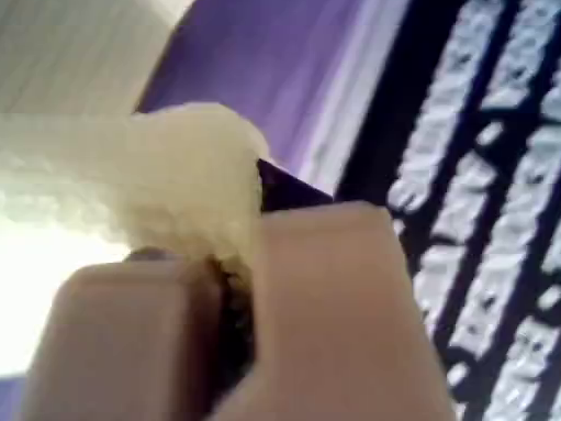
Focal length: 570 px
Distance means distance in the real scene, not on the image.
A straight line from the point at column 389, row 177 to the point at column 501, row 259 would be 109 mm long.
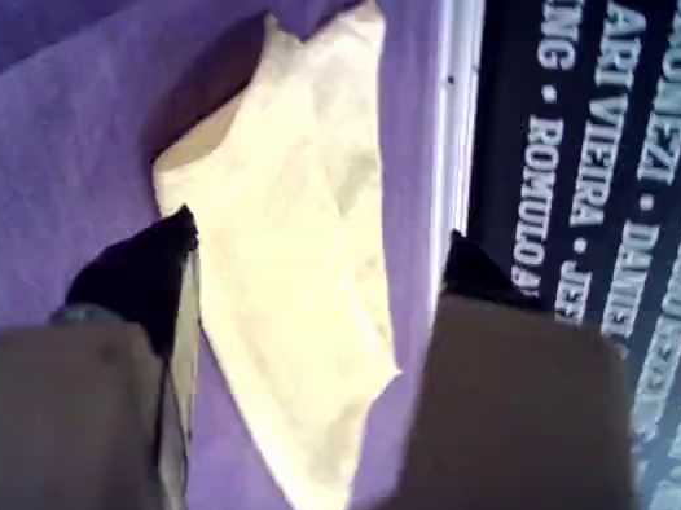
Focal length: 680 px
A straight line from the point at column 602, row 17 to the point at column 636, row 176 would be 132 mm long.
